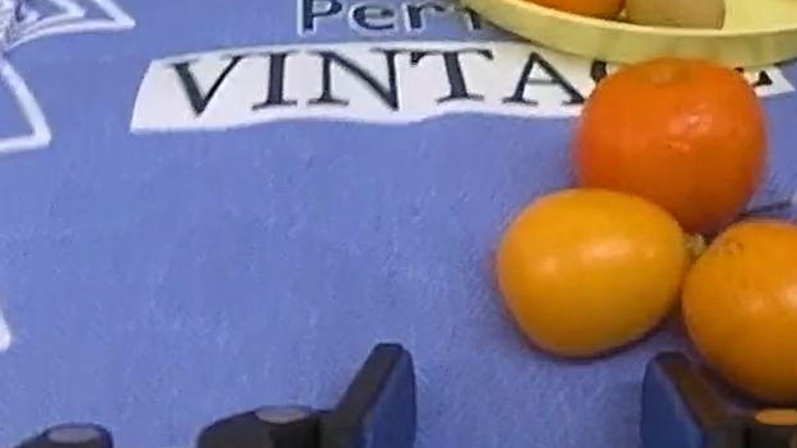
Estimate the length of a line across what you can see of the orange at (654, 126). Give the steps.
Actual span ≈ 4.0 cm
Edge pixels: (589, 98), (761, 172)
Span in the image = sqrt((761 - 589)^2 + (172 - 98)^2) = 187 px
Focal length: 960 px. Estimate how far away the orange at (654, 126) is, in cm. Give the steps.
Depth = focal length * actual span / span in the image = 960 * 4.0 / 187 = 20.5 cm
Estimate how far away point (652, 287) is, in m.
0.171
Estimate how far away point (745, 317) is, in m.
0.156
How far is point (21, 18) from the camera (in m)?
0.282
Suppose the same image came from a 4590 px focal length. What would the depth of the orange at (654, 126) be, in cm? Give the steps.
Depth = focal length * actual span / span in the image = 4590 * 4.0 / 187 = 98.2 cm
